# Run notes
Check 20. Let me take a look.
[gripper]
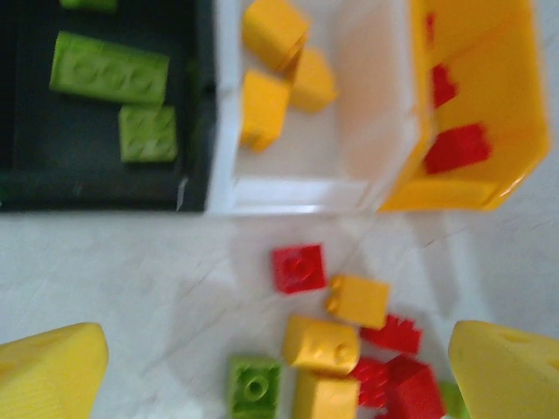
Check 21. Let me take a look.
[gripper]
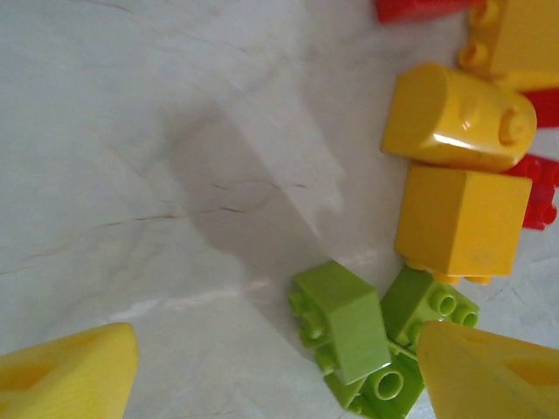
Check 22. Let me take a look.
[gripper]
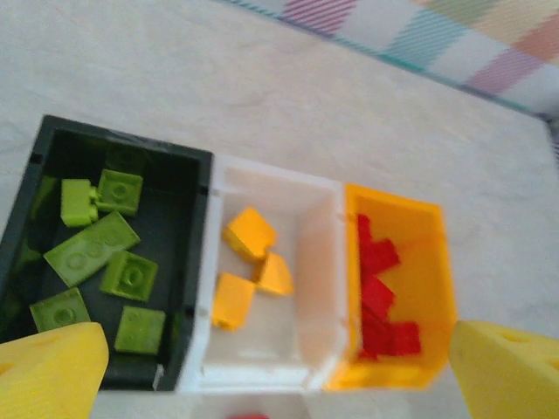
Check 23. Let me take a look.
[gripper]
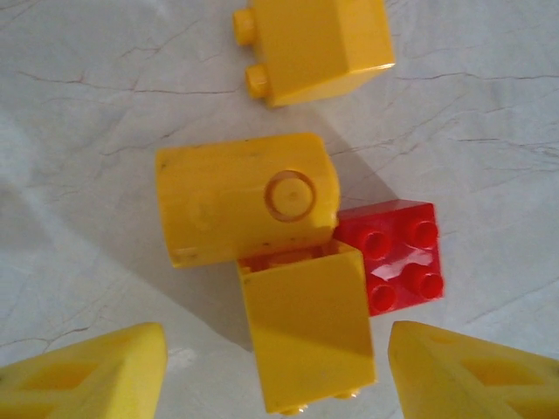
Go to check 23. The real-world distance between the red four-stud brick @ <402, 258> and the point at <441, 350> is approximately 3.4 cm.
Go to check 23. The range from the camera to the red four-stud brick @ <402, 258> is 10.2 cm.
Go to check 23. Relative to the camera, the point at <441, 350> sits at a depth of 7.2 cm.
